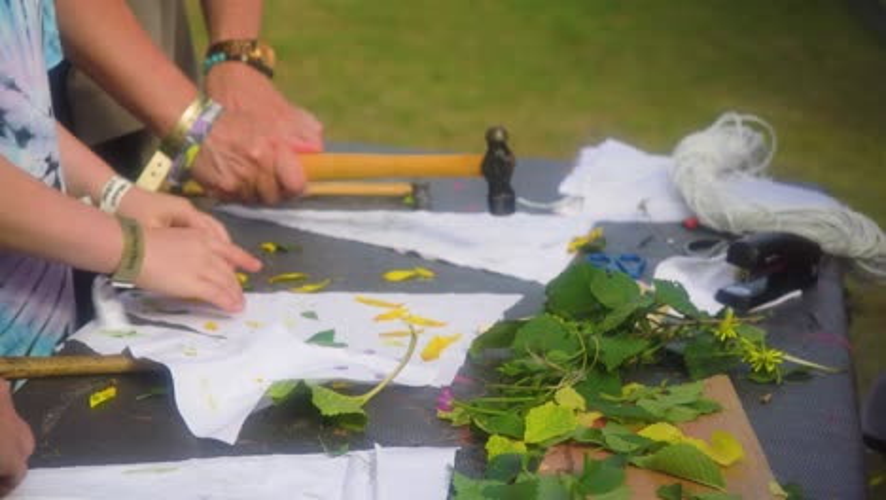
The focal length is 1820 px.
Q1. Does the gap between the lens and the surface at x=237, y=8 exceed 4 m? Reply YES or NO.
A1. NO

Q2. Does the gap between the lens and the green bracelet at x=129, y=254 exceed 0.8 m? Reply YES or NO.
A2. YES

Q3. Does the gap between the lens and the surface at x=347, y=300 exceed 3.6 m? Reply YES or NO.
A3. NO

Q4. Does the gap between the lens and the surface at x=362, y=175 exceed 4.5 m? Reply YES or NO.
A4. NO

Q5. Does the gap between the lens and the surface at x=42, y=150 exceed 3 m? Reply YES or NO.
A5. NO

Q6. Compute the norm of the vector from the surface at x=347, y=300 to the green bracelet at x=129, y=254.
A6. 0.205 m

